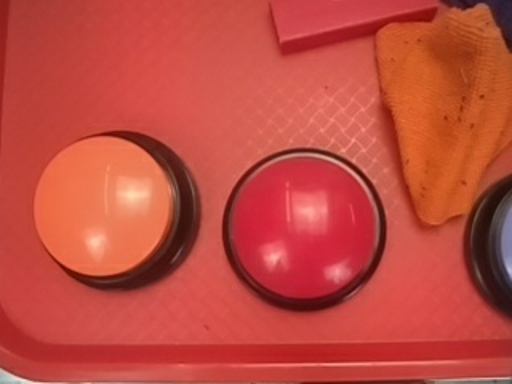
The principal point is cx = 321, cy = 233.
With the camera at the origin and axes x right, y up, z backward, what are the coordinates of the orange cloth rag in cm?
(6.4, 7.4, -25.6)
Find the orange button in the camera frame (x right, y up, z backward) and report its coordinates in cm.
(-10.7, 1.2, -26.3)
